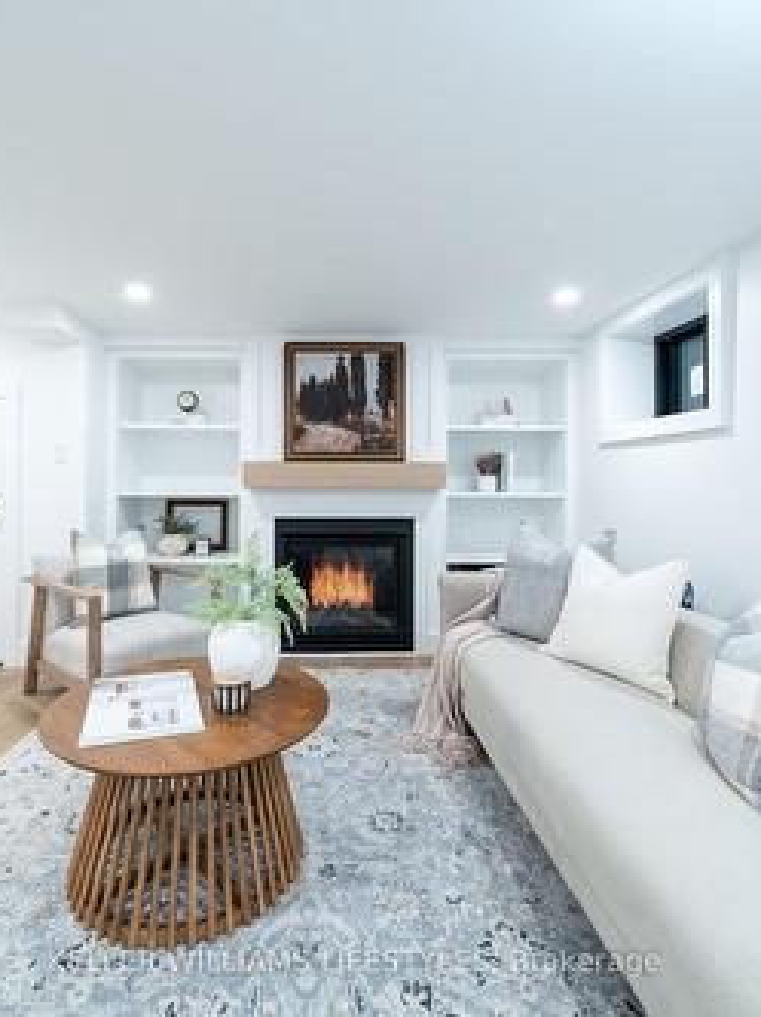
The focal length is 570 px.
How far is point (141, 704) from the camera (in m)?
1.70
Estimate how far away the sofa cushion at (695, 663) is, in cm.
193.7
